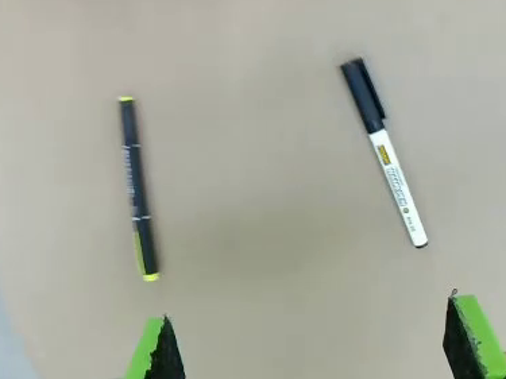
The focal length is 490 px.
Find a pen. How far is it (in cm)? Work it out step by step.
Pixel: (136, 188)
Endpoints: (126, 97), (150, 280)
Span in the image = √((150 − 126)² + (280 − 97)²) = 185 px
Real span ≈ 13.3 cm
Depth = focal length × real span / span in the image = 490 × 13.3 / 185 = 35.2 cm
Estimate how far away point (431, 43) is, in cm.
31.4
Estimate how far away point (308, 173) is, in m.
0.33
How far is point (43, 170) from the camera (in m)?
0.34
